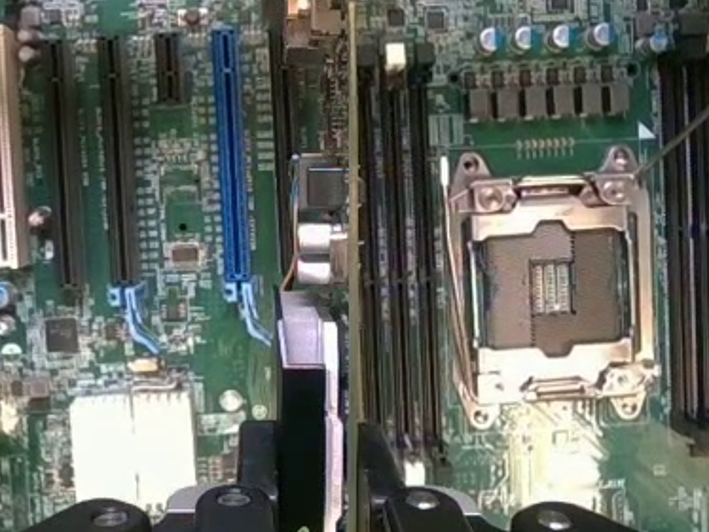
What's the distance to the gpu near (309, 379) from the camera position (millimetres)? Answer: 143 mm.
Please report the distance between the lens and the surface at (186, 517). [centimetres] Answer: 11.9 cm.
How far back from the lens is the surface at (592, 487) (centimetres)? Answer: 29.9 cm.
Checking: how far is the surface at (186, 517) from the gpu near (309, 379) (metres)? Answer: 0.036 m.
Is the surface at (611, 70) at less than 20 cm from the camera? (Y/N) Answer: N.
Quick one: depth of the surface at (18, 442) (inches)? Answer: 10.6 in.
